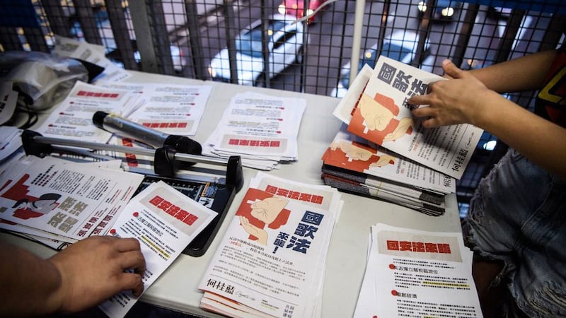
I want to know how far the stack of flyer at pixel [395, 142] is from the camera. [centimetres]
59 centimetres

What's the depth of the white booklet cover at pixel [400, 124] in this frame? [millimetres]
589 millimetres

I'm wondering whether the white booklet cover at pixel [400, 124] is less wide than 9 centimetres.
no

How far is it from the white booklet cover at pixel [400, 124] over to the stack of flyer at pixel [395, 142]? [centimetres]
3 centimetres

